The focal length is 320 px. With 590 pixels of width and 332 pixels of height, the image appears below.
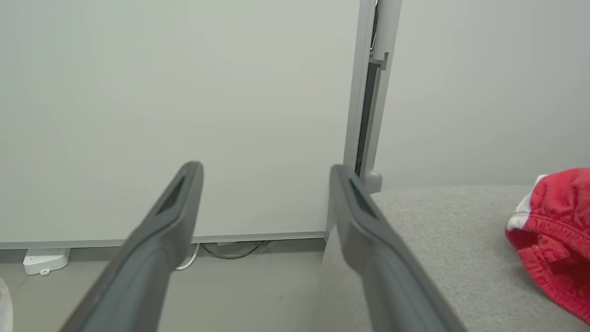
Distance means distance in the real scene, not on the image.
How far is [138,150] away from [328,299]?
0.467m

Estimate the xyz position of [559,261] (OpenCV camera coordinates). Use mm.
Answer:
(218, 79, 276)

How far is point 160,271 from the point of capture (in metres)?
0.072

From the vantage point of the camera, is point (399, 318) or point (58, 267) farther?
point (58, 267)

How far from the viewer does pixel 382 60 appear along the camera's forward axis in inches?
24.85

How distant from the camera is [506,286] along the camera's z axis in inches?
11.41

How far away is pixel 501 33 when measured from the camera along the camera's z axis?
0.634 meters

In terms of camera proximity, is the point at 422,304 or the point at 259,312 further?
the point at 259,312

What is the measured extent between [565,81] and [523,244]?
581 mm

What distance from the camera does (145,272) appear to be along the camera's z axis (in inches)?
2.62

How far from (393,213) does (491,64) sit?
450mm

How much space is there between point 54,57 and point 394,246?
0.686 m

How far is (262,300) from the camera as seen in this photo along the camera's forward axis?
0.705 m

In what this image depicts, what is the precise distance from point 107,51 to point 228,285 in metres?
0.550

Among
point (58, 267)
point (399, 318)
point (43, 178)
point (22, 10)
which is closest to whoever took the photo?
point (399, 318)

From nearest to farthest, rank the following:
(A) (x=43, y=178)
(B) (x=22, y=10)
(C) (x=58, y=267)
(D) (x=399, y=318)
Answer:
(D) (x=399, y=318) → (B) (x=22, y=10) → (A) (x=43, y=178) → (C) (x=58, y=267)

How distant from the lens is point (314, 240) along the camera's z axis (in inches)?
35.20

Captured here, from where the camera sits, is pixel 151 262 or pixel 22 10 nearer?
pixel 151 262

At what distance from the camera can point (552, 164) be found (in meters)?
0.791

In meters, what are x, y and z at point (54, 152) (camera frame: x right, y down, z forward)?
(-0.492, -0.028, 0.612)

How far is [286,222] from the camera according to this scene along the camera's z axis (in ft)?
2.533

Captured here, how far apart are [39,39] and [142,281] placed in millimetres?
669

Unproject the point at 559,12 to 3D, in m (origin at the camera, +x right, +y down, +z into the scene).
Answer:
(0.511, -0.298, 0.628)
